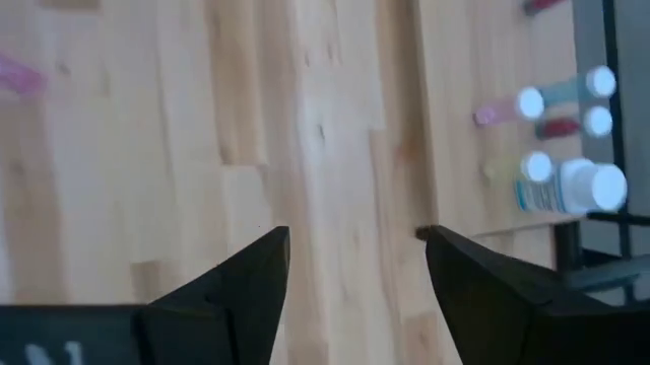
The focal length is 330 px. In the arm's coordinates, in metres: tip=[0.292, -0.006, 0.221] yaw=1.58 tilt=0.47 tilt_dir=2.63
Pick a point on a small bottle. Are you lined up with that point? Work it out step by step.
Small bottle: pixel (585, 189)
Where the gripper would land: (283, 212)
Error right in the image ≈ 0.243 m
Error up in the image ≈ 0.024 m
Image right, in the arm's axes = (cos(yaw), sin(yaw)) = (cos(1.58), sin(1.58)) = (-0.009, 1.000)
Image up, in the arm's axes = (-sin(yaw), cos(yaw)) = (-1.000, -0.009)
Move = error right × image right + error up × image up = 0.243 × (-0.009, 1.000) + 0.024 × (-1.000, -0.009) = (-0.026, 0.243) m
Target = tip + move = (0.292, -0.006) + (-0.026, 0.243) = (0.266, 0.237) m
Length of the move = √((-0.026)² + 0.243²) = 0.244 m
Lined up (within 0.02 m)? 0.244 ≥ 0.02, so no
